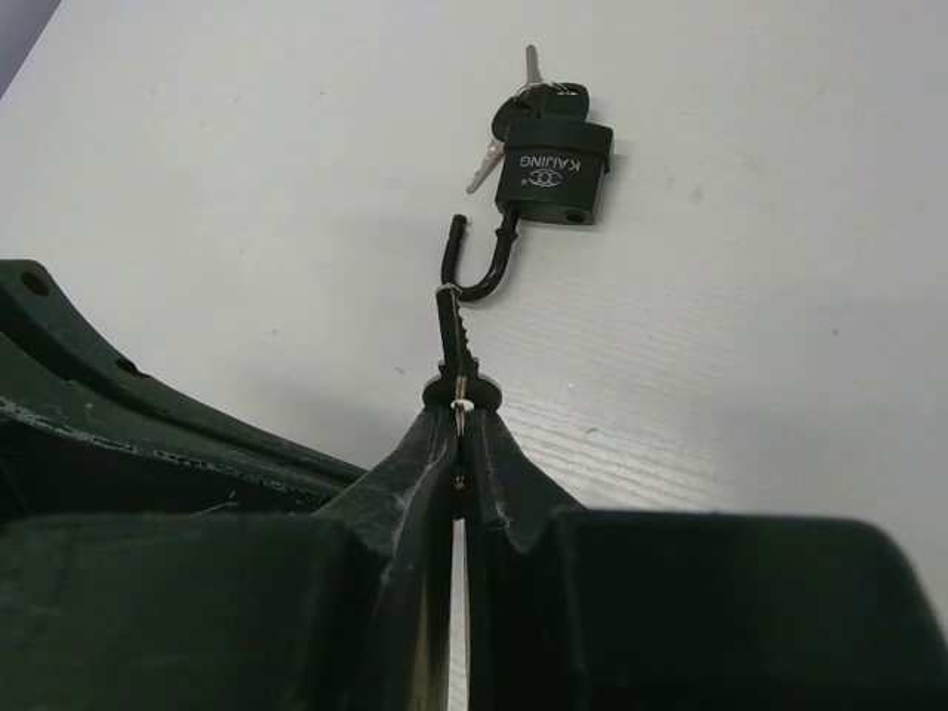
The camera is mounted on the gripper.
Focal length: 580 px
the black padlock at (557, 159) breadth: 5 cm
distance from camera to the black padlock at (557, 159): 30 cm
